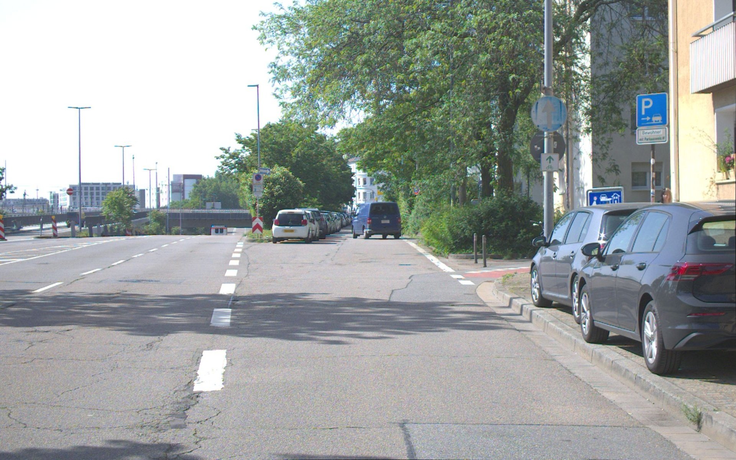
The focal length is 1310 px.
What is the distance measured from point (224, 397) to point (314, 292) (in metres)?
12.2

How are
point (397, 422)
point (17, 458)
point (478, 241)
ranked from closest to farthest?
point (17, 458) → point (397, 422) → point (478, 241)

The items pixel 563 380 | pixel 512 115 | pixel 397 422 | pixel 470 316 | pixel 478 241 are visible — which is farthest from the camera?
pixel 512 115

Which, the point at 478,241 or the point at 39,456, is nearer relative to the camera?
the point at 39,456

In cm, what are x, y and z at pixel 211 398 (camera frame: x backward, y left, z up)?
(-1060, 125, -138)

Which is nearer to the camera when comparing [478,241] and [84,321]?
[84,321]

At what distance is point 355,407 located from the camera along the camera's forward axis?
33.0 ft

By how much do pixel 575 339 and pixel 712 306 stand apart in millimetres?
4640

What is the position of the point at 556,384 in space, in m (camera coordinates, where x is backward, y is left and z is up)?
(-11.58, -1.68, -1.39)

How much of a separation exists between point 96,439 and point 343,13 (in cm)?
3328

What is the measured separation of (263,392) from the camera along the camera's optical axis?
10719 mm

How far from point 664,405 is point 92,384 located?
480cm

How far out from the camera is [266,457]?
26.5 feet

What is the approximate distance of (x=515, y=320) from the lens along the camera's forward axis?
58.0ft

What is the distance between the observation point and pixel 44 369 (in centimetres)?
1219

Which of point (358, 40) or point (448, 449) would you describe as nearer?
point (448, 449)

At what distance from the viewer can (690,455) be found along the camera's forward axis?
8390mm

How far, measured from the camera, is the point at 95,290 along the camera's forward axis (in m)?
23.1

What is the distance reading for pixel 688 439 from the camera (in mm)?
8944

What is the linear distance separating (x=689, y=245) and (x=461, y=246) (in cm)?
2908

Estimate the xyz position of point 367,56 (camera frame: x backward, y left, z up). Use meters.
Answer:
(-39.64, -0.06, 5.05)

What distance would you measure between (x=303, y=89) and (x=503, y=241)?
26.4ft

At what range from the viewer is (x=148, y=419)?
9.40 metres
